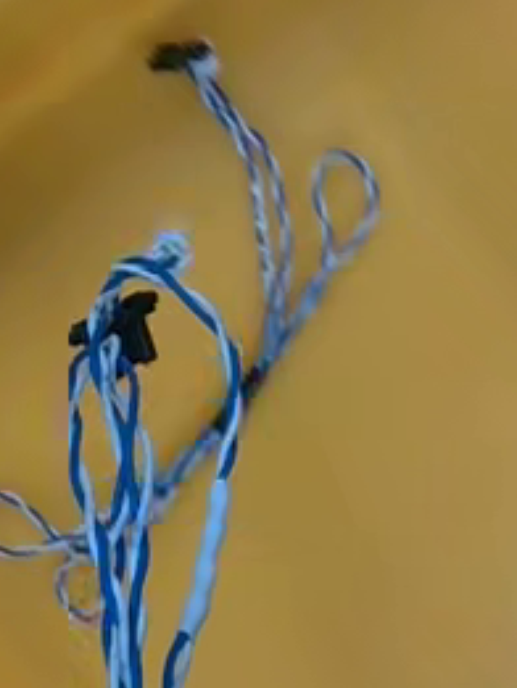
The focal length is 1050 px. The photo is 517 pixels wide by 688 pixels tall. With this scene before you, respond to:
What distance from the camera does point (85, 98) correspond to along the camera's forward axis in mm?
261

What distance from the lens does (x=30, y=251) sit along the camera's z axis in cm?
26.5

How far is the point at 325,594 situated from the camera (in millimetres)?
268

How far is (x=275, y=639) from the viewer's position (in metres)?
0.270

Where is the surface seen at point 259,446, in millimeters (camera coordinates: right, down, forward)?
(0, 27, 266)

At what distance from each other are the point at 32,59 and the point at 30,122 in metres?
0.021

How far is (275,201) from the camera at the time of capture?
0.856ft

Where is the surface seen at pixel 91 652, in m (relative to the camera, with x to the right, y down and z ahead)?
(-0.045, 0.083, 0.272)

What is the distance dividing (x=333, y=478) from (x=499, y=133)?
3.65 inches

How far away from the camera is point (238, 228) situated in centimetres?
26.2

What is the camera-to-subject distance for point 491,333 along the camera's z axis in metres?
0.262

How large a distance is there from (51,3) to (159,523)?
0.128 metres

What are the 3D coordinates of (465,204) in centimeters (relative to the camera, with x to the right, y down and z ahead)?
(4.9, -3.3, 26.0)

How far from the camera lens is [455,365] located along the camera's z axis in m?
0.262

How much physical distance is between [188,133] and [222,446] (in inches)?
3.07

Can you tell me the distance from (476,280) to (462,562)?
71 millimetres

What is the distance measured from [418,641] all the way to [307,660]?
0.095 ft

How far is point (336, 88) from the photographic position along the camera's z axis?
0.259 m
